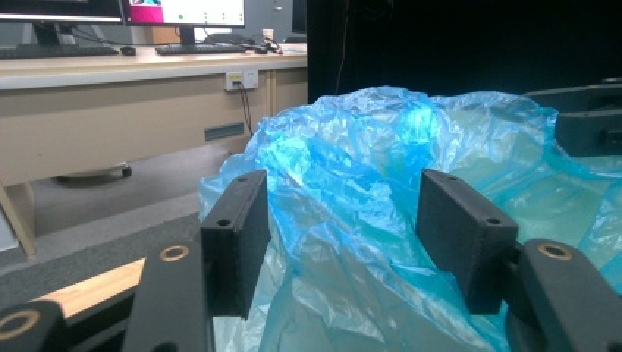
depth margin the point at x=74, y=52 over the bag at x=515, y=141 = 112.9 centimetres
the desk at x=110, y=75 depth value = 120.4 centimetres
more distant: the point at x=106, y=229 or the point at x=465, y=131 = The point at x=106, y=229
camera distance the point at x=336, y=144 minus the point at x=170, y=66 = -114.1 centimetres
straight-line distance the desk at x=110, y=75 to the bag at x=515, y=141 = 139.2 centimetres
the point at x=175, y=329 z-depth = 5.2 centimetres
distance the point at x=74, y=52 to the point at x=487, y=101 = 164.8 centimetres
